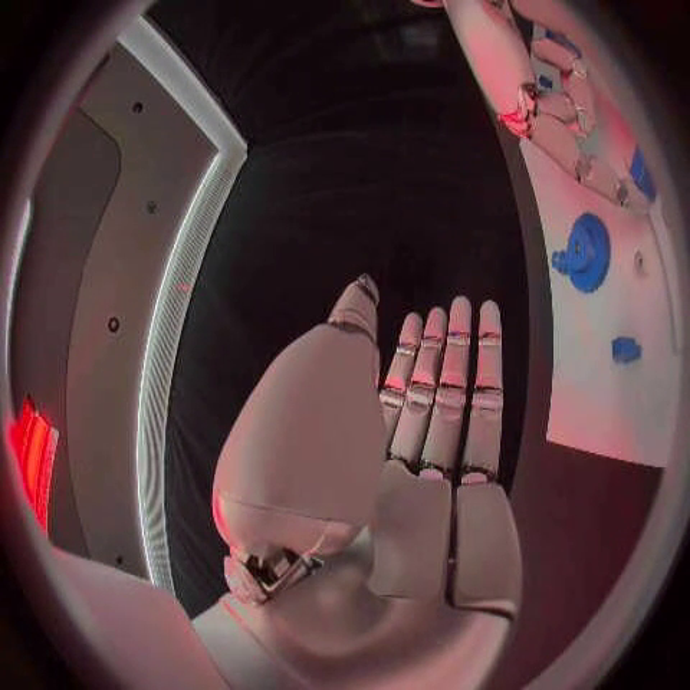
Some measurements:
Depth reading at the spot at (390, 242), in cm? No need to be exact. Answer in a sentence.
The spot at (390, 242) sits about 59 centimetres away.

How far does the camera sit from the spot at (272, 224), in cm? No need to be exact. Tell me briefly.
Roughly 77 centimetres.

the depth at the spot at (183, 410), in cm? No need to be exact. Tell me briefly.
Roughly 74 centimetres from the viewpoint.

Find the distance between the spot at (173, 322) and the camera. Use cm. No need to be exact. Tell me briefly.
Close to 85 centimetres.

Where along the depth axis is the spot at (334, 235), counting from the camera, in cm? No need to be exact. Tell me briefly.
Depth: 65 centimetres.

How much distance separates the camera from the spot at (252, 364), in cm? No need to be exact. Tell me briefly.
Close to 65 centimetres.

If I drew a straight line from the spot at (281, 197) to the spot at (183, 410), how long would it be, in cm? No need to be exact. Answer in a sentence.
It's about 96 centimetres.

